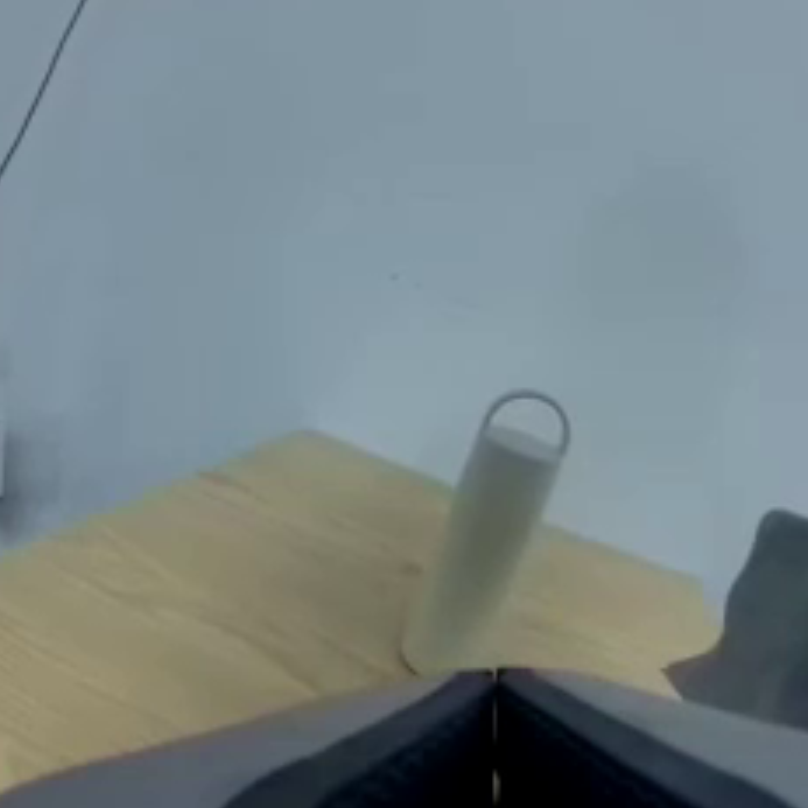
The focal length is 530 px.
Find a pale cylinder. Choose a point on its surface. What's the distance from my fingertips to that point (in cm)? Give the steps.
Where the fingertips would meet: at (519, 644), depth ≈ 11.0 cm
Pale cylinder: at (498, 529), depth ≈ 32.0 cm
Ahead = object depth - fingertip depth = 32.0 - 11.0 = 21.0 cm
Right of the fingertips ≈ 0.1 cm
Down from the fingertips ≈ 2.6 cm
Straight-line distance = √(ahead² + right² + down²) = √(21.0² + 0.1² + 2.6²) = 21.2 cm
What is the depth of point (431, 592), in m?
0.346
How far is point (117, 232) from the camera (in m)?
0.754
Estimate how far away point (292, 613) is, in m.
0.354
